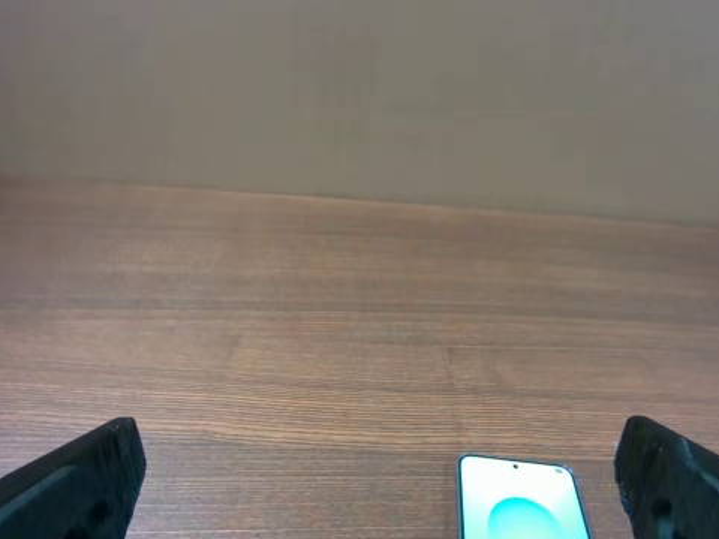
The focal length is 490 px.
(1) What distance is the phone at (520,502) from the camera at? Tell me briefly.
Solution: It's roughly 10.3 inches from the lens.
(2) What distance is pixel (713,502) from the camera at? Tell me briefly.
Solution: It's roughly 2.6 inches from the lens.
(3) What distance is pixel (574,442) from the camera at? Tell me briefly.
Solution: It's roughly 12.3 inches from the lens.
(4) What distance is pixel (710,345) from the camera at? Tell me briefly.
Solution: It's roughly 16.1 inches from the lens.
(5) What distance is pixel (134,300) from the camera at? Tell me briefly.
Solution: It's roughly 16.4 inches from the lens.
